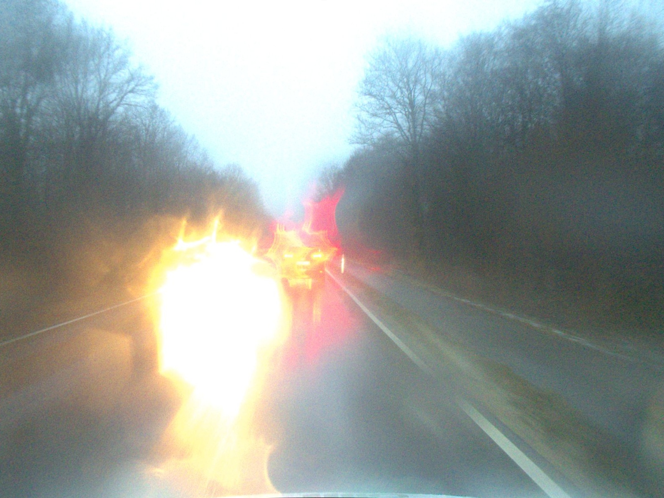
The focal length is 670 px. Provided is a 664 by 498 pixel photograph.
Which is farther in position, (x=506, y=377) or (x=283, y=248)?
(x=283, y=248)

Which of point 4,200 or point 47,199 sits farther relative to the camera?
point 47,199

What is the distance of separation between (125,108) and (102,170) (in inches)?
455

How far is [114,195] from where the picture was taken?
1516 inches

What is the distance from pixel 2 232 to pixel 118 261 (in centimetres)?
686

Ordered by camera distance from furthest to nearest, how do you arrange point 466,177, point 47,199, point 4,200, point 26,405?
point 466,177, point 47,199, point 4,200, point 26,405

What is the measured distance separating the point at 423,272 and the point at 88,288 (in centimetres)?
2500

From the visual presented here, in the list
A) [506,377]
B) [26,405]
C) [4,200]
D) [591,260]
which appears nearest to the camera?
[26,405]

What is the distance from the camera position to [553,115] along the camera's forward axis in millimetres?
25132

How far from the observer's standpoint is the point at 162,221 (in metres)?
54.6

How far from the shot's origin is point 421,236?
48.5 m

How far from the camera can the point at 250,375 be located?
7.87 metres

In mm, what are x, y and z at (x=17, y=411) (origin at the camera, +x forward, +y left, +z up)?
(6379, 3017, -1483)

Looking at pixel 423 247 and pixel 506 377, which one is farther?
pixel 423 247

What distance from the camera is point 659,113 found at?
67.0 feet

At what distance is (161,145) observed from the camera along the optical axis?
146 feet

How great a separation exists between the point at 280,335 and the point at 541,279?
1207 centimetres

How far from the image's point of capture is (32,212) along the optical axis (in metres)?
29.5

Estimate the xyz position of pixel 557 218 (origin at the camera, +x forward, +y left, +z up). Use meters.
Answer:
(23.68, -7.91, 1.04)

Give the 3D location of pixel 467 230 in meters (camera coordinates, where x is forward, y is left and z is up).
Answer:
(35.96, -7.25, 0.95)

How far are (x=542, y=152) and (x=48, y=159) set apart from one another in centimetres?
2041

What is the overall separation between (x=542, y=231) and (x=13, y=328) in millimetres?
22399

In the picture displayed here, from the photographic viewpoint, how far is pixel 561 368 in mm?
9353
